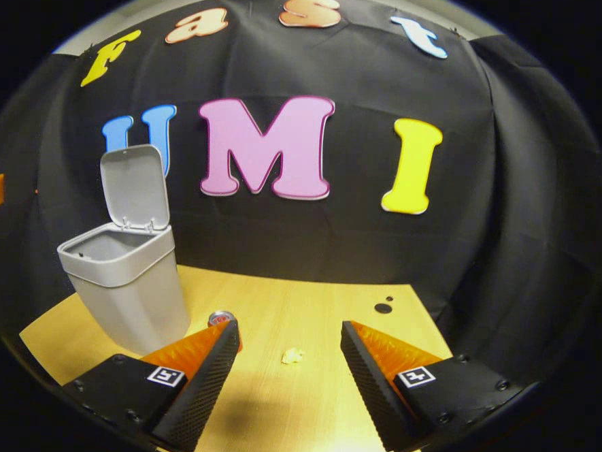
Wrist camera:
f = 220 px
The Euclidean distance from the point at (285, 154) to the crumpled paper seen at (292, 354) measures 57.2 centimeters.
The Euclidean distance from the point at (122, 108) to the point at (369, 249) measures 99.8 centimeters.
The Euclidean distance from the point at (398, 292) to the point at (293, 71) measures 87.5 centimeters.
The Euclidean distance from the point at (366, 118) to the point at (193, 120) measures 48.7 centimeters.
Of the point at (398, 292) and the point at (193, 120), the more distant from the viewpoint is the point at (398, 292).
